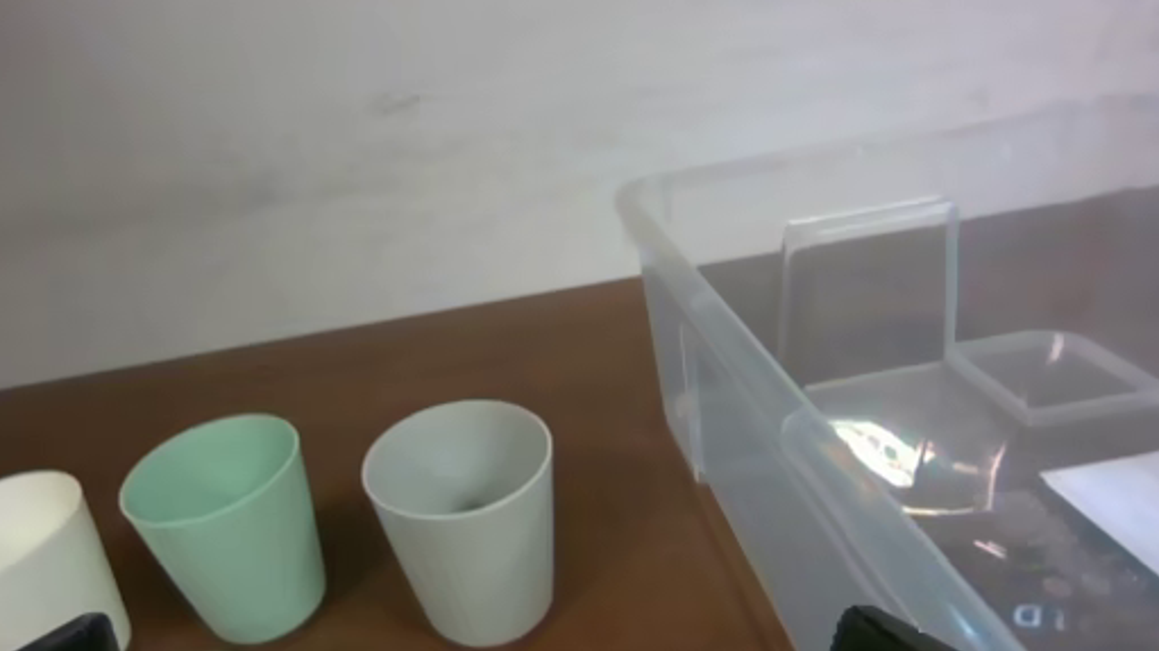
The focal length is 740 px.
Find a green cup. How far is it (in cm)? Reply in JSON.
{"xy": [239, 565], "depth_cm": 30.3}
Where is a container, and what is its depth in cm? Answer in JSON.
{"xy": [928, 289], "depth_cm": 40.9}
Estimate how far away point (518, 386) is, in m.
0.501
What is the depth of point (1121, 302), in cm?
39.1
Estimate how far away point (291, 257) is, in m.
0.605
